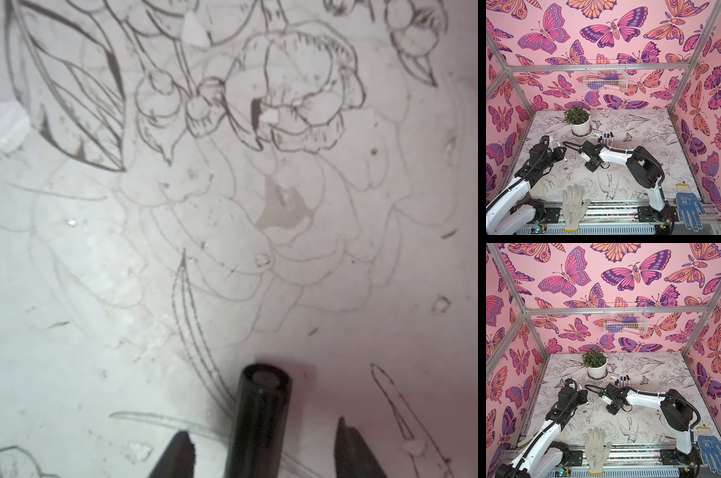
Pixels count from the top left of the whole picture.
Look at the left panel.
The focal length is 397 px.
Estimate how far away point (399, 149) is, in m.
0.094
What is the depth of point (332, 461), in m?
0.108
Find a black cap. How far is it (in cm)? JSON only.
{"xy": [254, 444], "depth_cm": 9.7}
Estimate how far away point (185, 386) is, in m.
0.107
